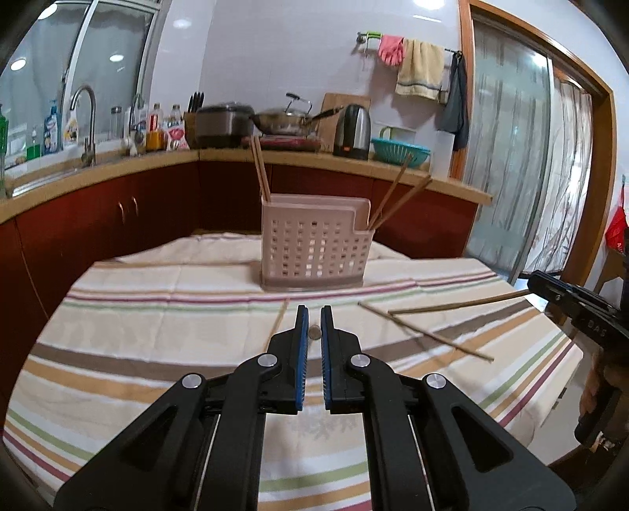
1. What is the depth value of point (236, 296)?
a: 22.5 cm
b: 36.2 cm
b
2. Please identify which of point (242, 286) and point (254, 210) is nearest the camera.
a: point (242, 286)
b: point (254, 210)
a
3. How much distance separates the camera from point (255, 221)?
a: 156.1 cm
b: 92.3 cm
b
4. Which one's further back, point (308, 411) or point (409, 312)?
a: point (308, 411)
b: point (409, 312)
b
5. Less than 70 cm between the lens and point (177, 96)?
a: No
b: Yes
a
